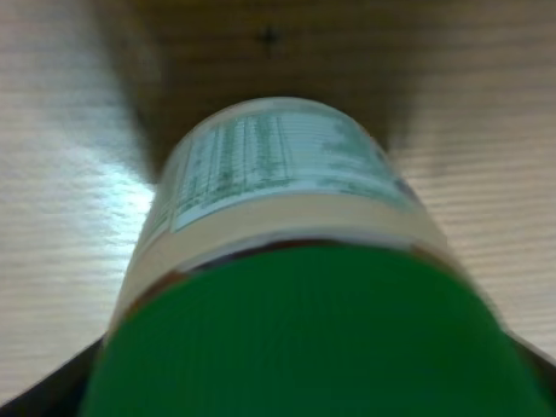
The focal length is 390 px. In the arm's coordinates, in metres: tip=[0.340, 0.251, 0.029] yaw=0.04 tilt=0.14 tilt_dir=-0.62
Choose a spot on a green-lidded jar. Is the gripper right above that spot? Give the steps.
Green-lidded jar: pixel (301, 310)
Going straight down, the gripper lands at: (276, 244)
Error right in the picture ≈ -0.001 m
Error up in the picture ≈ 0.042 m (as if seen from straight overhead; perspective puts the point's pixel below the landing spot)
Picture right, in the arm's axes = (cos(yaw), sin(yaw)) = (cos(0.04), sin(0.04)) = (0.999, 0.040)
Picture up, in the arm's axes = (-sin(yaw), cos(yaw)) = (-0.040, 0.999)
Move = error right × picture right + error up × picture up = -0.001 × (0.999, 0.040) + 0.042 × (-0.040, 0.999) = (-0.003, 0.042) m
Target = tip + move = (0.340, 0.251) + (-0.003, 0.042) = (0.337, 0.293) m
Distance to move = √((-0.003)² + 0.042²) = 0.042 m
Lined up (within 0.02 m)? 0.042 ≥ 0.02, so no
